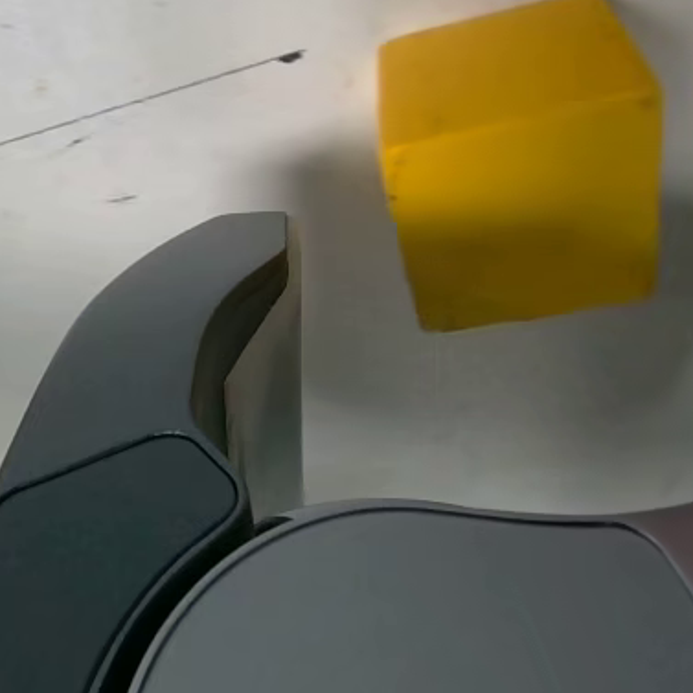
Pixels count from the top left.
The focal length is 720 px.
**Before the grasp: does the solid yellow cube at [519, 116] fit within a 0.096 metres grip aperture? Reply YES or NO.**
YES

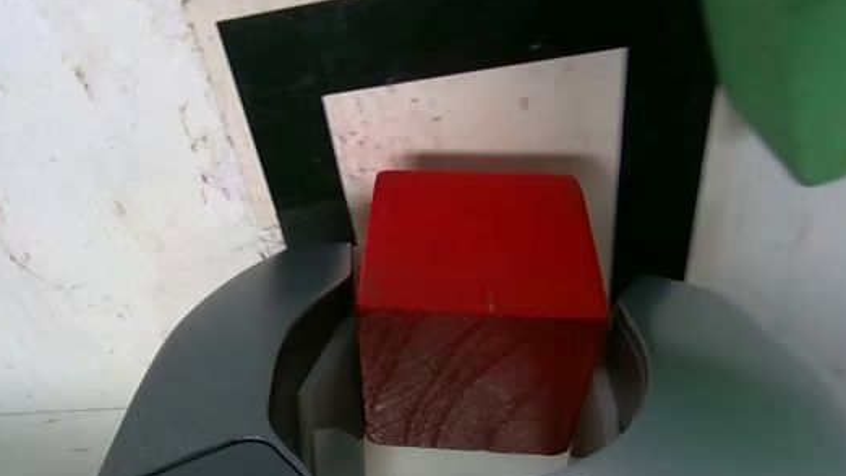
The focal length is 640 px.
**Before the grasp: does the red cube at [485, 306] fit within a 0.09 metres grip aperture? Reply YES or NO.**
YES

